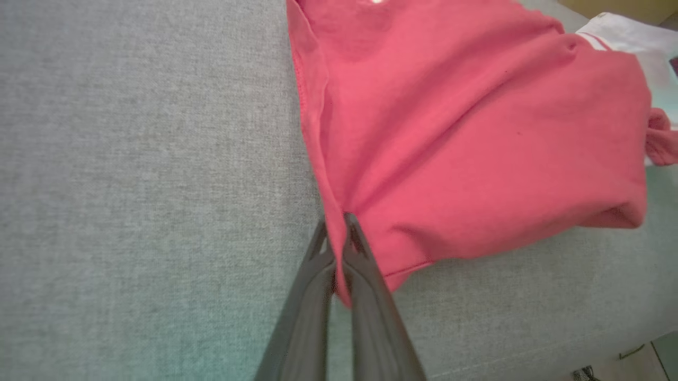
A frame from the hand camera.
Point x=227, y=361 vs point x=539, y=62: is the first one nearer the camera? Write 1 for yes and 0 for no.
1

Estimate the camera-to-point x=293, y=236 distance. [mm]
108 millimetres

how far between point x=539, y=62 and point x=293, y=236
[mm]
186 millimetres

